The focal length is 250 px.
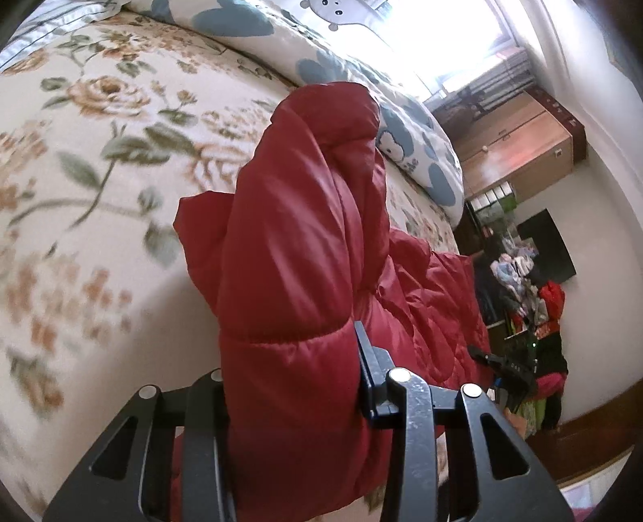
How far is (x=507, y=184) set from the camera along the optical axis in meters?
1.695

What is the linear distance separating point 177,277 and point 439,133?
1.376 meters

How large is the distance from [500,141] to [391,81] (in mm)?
1663

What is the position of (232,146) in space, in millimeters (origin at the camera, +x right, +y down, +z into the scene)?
(-132, -172, 330)

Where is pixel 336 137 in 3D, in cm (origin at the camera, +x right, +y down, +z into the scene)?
(1.0, -7.5, 13.8)

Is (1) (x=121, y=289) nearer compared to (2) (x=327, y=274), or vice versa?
(2) (x=327, y=274)

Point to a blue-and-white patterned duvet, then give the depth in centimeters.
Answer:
(379, 85), 77.7 centimeters

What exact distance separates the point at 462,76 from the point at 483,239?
63.47 inches

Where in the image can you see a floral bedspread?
[91, 169]

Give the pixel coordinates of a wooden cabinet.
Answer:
[519,152]

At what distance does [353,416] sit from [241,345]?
0.167ft

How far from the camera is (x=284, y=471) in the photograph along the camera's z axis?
65 mm

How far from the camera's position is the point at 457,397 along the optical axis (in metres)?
0.070

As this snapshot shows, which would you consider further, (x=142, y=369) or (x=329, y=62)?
(x=329, y=62)

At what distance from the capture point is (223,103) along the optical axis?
14.04 inches

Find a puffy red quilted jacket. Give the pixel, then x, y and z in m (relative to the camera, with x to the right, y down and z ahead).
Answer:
[305,249], at (-0.005, -0.004, 0.083)

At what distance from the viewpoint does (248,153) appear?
0.348m

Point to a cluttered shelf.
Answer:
(523, 290)

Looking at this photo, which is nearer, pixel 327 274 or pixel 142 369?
pixel 327 274

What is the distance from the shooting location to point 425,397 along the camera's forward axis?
0.068 meters

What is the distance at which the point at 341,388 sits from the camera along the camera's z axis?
78 mm

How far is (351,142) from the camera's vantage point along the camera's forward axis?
0.145m

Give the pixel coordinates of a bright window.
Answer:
(451,43)
